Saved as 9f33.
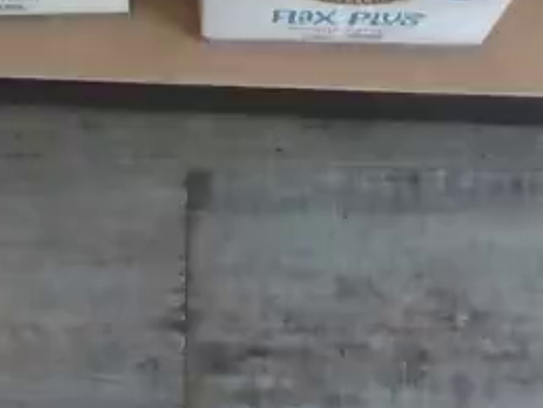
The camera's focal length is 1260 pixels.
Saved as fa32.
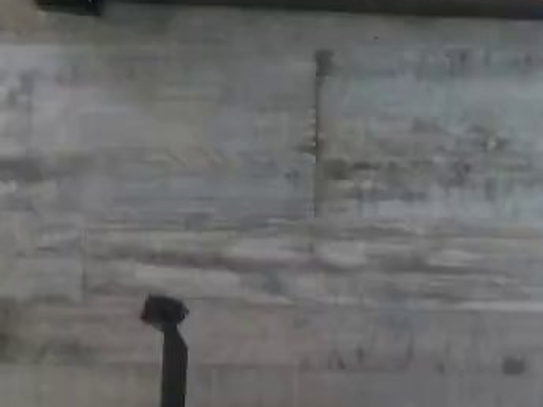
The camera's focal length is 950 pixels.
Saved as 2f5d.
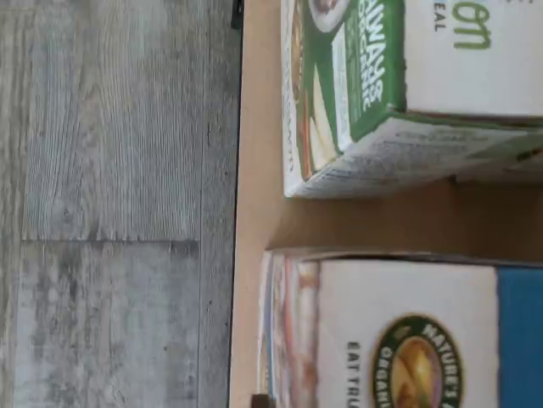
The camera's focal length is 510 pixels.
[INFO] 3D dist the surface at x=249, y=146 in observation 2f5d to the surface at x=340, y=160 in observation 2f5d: 6 inches.
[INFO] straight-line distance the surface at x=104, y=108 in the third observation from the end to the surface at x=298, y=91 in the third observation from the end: 4 inches.
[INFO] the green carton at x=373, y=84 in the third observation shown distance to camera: 5 inches.
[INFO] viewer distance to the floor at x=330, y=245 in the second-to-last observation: 29 inches.
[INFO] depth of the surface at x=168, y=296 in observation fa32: 30 inches.
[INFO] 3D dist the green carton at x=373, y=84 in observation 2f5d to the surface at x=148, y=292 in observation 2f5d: 12 inches.
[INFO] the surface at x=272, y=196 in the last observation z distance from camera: 13 inches.
